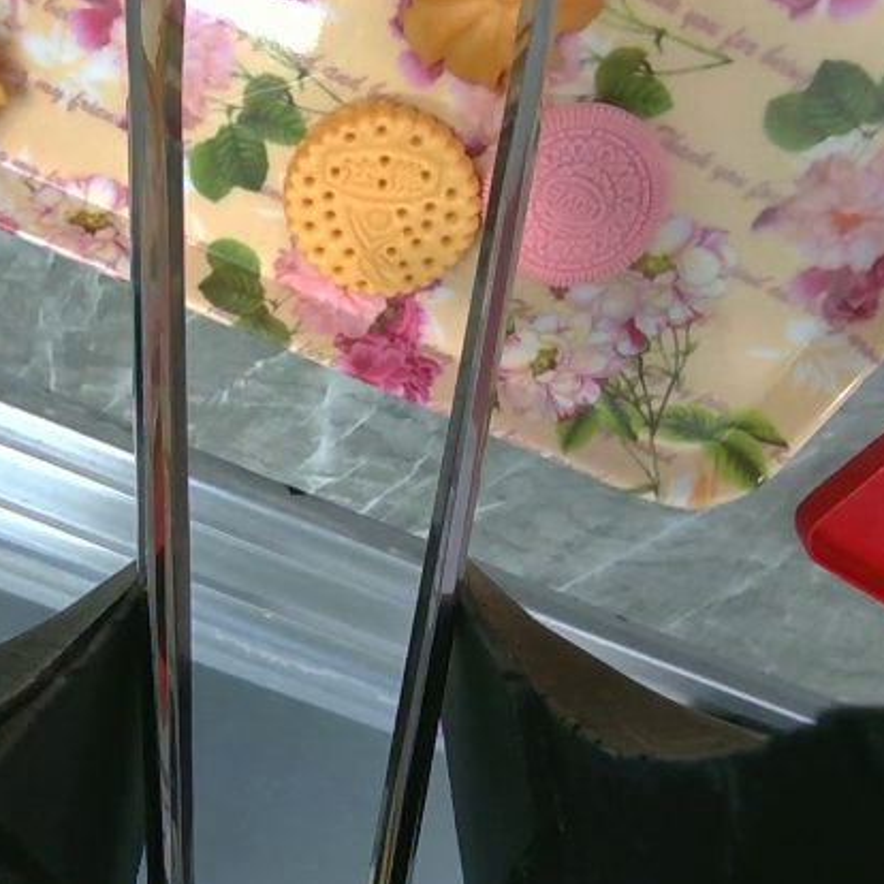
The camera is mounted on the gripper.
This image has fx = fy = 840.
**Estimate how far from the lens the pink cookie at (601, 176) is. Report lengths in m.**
0.197 meters.

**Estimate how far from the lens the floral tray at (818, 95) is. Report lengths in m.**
0.186 meters.

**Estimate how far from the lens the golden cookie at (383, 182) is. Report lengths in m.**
0.201 meters.

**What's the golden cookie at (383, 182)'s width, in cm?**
4.7 centimeters.

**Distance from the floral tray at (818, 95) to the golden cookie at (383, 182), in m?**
0.099 meters.

